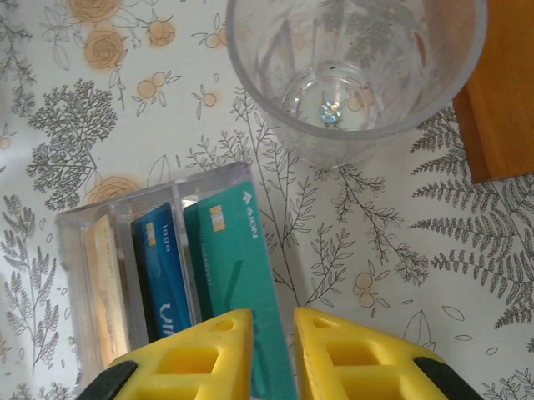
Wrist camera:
Input: Suppose the lens faces south horizontally: is the blue VIP card near column 153, row 231 more to the east or west of the image centre?
Output: east
Input: If the gripper were directly over the thin teal credit card near column 234, row 279 but should be over the blue VIP card near column 153, row 231, which way should it shift to correct the error, right or left?
Output: left
